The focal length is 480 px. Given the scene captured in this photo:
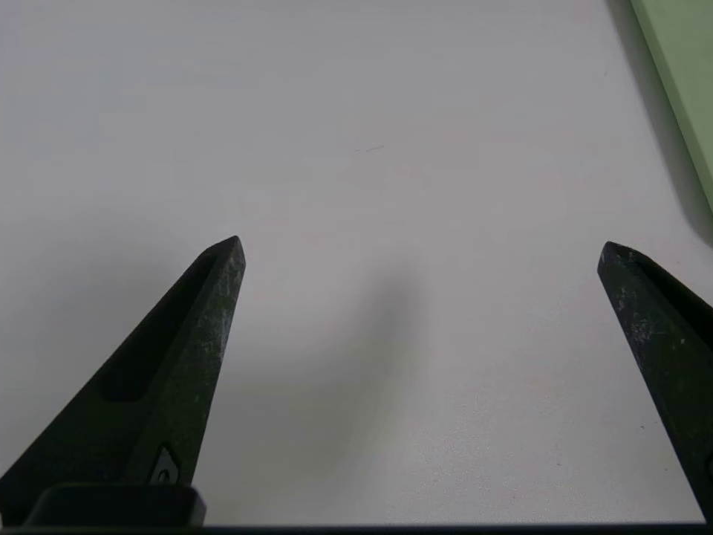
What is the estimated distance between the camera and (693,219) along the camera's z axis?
0.218 metres

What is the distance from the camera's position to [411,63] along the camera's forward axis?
252mm

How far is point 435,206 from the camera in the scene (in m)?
0.227

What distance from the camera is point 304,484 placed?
0.639 feet

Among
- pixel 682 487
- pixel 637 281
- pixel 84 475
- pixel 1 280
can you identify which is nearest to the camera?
pixel 84 475

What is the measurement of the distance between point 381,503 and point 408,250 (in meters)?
0.108

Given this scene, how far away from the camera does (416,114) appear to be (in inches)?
9.55

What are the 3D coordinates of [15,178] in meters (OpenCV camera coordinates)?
(-0.168, -0.044, 0.244)

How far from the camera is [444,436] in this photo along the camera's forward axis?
0.197 meters

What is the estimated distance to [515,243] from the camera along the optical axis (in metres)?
0.220

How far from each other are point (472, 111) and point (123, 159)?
0.177m

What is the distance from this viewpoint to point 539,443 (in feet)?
0.634

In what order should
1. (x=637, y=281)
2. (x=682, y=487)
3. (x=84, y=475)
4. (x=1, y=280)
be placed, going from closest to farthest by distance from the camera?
(x=84, y=475), (x=637, y=281), (x=682, y=487), (x=1, y=280)

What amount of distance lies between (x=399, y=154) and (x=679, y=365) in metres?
0.172

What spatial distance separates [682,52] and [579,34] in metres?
0.054

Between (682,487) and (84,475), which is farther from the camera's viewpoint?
(682,487)

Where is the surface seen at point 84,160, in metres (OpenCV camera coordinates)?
(-0.135, -0.053, 0.245)

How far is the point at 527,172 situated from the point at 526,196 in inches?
0.51

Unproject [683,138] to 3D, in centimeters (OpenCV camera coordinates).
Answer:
(16.5, -6.5, 23.1)

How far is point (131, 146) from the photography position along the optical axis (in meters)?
0.246

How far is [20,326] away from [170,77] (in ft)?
0.464
